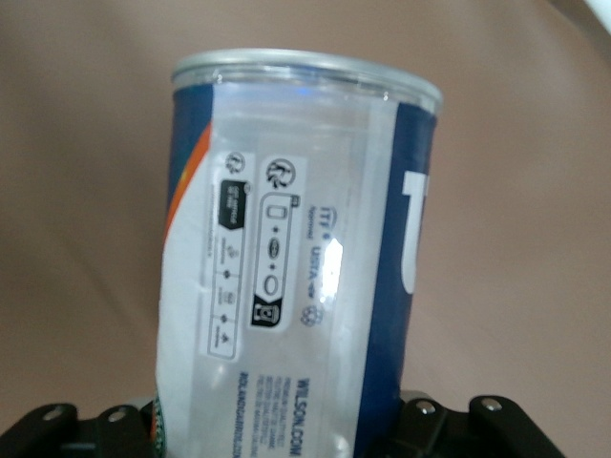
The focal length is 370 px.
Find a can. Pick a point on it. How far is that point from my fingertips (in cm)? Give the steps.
Where the fingertips would meet: at (283, 364), depth ≈ 16.4 cm
Can: at (300, 159), depth ≈ 7.7 cm
Ahead = object depth - fingertip depth = 7.7 - 16.4 = -8.7 cm
Right of the fingertips ≈ 0.9 cm
Down from the fingertips ≈ -7.4 cm
Straight-line distance = √(ahead² + right² + down²) = √((-8.7)² + 0.9² + (-7.4)²) = 11.5 cm
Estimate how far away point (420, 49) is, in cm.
33.5
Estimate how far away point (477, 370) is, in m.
0.33
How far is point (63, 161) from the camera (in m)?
0.33
